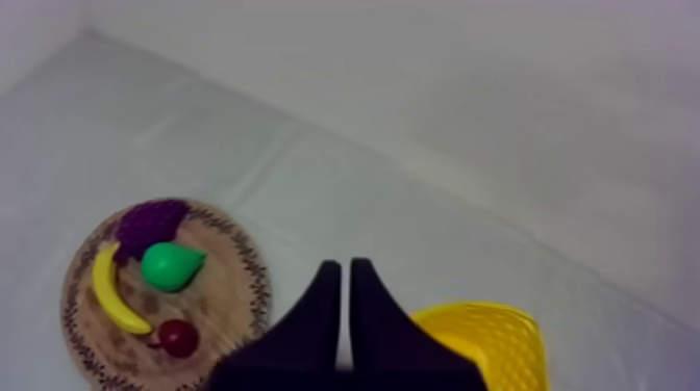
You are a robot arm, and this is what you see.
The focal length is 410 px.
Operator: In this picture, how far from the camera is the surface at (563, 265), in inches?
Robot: 22.2 inches
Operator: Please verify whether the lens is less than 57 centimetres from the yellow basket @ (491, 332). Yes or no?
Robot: Yes
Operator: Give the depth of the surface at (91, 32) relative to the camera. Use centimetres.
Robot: 76.7 centimetres
